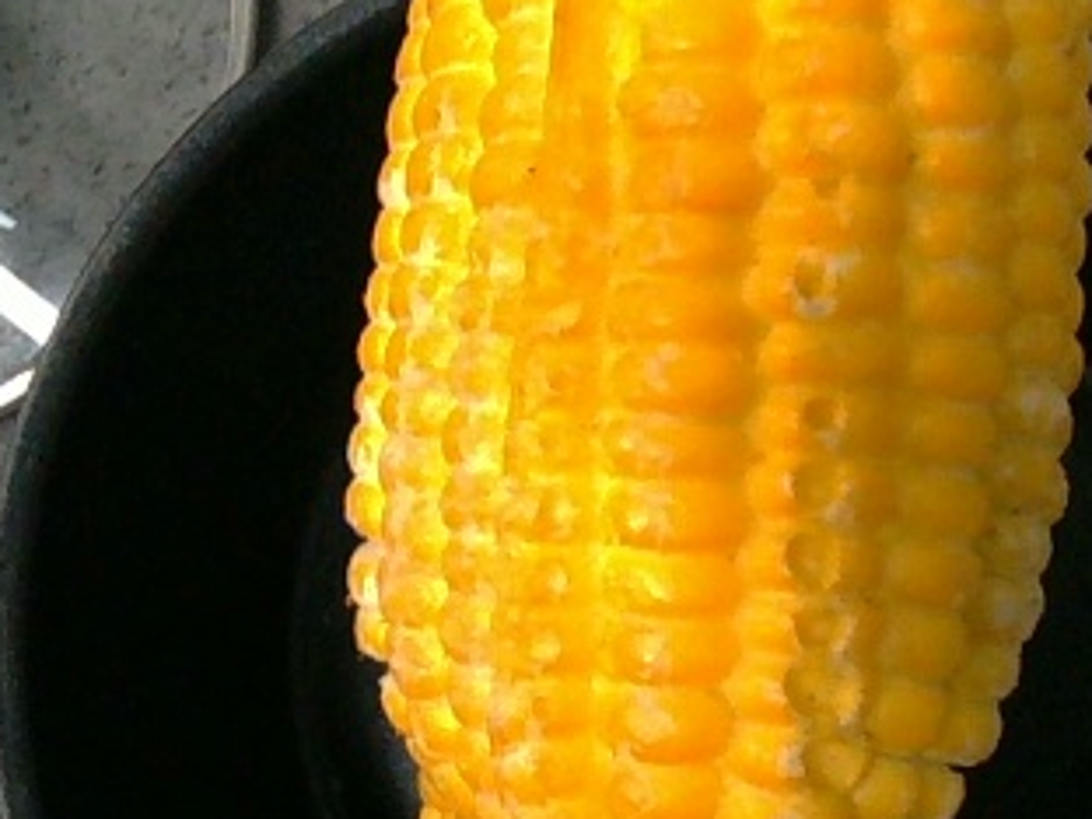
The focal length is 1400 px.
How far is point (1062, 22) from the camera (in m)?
0.085
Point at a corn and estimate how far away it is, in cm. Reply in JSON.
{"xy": [740, 187], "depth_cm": 7.8}
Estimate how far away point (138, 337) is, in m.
0.183
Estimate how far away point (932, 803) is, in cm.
8.2
